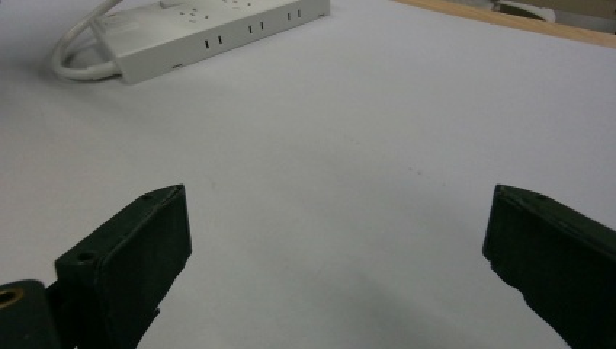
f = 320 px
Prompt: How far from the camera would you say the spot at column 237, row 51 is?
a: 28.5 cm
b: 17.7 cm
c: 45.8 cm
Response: a

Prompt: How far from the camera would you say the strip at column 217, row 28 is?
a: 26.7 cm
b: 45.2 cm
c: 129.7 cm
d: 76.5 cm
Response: a

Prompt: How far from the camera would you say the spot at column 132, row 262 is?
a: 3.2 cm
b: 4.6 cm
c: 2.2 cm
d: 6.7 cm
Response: d

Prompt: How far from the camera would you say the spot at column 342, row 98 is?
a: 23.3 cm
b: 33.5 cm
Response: a

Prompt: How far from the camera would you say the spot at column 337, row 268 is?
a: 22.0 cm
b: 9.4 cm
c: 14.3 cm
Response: c

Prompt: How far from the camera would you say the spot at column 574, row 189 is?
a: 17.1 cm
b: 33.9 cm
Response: a

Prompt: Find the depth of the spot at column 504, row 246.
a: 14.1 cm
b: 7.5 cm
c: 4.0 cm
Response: b

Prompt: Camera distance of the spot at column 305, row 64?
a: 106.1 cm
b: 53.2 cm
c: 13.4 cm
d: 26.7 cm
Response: d

